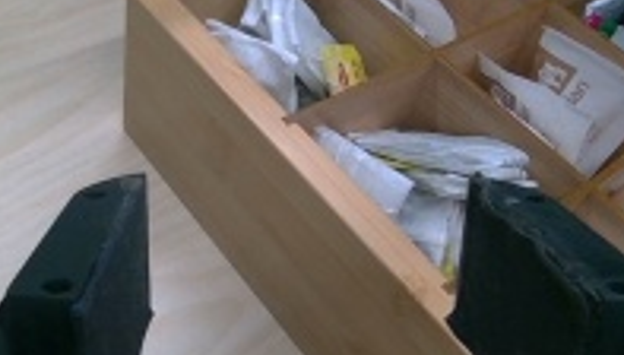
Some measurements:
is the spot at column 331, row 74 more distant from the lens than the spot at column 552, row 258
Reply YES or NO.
YES

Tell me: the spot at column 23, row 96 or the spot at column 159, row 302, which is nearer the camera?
It's the spot at column 159, row 302.

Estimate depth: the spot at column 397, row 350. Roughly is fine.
8 inches from the camera.

